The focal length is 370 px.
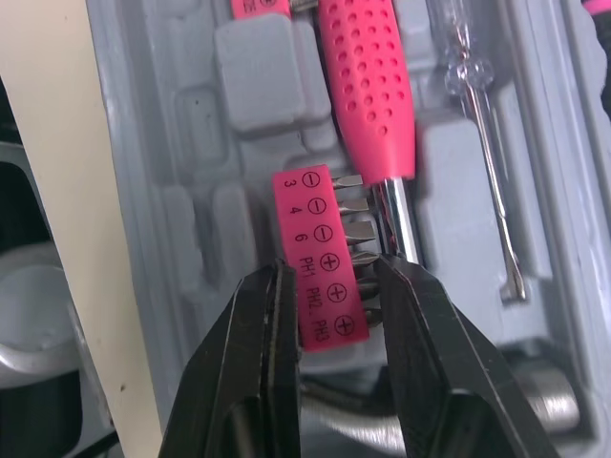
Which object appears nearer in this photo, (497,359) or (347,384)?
(497,359)

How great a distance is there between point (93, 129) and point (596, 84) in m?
0.15

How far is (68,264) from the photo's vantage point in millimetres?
119

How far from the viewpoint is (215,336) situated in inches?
2.57

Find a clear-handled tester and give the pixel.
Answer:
(480, 123)

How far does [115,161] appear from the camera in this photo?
0.11m

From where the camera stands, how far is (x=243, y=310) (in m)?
0.07

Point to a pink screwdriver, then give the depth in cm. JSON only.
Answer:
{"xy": [368, 86], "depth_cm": 10.0}

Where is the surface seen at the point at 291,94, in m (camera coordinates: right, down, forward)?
(-0.004, -0.036, 0.101)

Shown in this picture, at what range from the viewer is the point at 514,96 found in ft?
0.34

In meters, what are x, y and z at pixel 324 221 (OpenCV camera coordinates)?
(0.005, -0.002, 0.094)

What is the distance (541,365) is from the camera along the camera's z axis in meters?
0.10

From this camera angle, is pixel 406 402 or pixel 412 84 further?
pixel 412 84

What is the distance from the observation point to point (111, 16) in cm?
10.8

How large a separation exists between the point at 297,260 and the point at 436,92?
0.219 feet

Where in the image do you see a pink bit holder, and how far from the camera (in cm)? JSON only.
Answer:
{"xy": [319, 258], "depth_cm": 9.3}

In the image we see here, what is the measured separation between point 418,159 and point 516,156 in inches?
1.08

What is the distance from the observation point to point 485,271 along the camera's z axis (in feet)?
0.34
